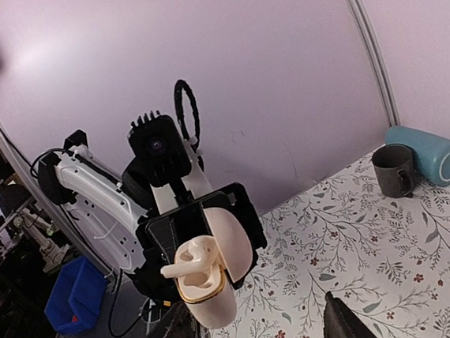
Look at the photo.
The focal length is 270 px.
The earbud at (x=202, y=248) lies to the gripper's left.
Looking through the wrist camera, the vertical separation between the gripper's forward line and the earbud at (x=202, y=248) is 0.007 m up.
